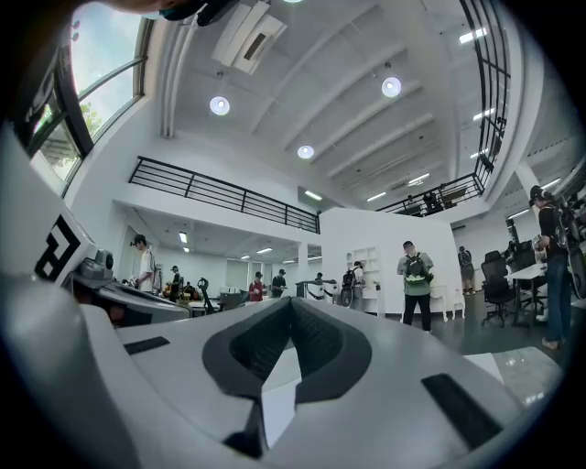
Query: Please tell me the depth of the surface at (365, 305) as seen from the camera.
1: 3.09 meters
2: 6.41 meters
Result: 1: 3.09 meters
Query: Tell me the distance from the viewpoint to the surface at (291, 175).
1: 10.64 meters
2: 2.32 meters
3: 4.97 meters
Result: 3: 4.97 meters
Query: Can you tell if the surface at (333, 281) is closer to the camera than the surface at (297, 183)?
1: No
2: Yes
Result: 2: Yes
